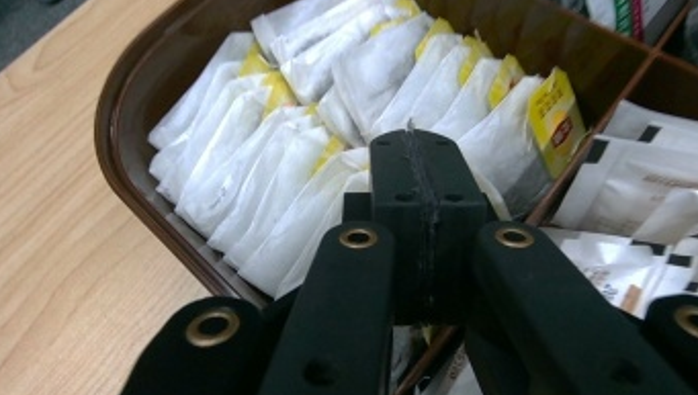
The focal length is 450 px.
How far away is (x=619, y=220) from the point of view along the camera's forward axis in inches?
4.92

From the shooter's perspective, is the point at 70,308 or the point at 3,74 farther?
the point at 3,74

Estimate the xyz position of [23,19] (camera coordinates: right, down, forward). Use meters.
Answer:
(-0.914, -0.503, 1.288)

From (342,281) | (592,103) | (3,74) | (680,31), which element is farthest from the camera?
(3,74)

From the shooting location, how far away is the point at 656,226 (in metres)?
0.11

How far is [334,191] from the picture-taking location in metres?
0.14

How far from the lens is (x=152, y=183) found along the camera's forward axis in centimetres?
14.3

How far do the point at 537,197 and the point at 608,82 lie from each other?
0.140ft

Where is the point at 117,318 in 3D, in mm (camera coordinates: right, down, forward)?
(-87, 46, 176)

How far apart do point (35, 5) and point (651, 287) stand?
1643 mm

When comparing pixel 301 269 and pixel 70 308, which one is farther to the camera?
pixel 70 308

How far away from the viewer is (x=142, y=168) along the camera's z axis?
5.59 inches

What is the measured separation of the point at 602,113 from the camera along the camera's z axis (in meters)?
0.14

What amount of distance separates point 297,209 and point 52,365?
0.12 m

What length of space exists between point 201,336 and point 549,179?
12.2cm

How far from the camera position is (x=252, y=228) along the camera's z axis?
14.2cm

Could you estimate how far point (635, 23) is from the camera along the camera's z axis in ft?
0.45

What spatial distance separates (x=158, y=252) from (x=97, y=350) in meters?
0.04

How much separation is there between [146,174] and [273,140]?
4.0 cm

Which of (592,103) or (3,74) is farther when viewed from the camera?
(3,74)

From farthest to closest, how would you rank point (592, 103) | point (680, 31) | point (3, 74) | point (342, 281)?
point (3, 74), point (592, 103), point (680, 31), point (342, 281)

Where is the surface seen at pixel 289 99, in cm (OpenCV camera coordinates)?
(-2.2, -3.6, 16.4)

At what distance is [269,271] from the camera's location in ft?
0.45
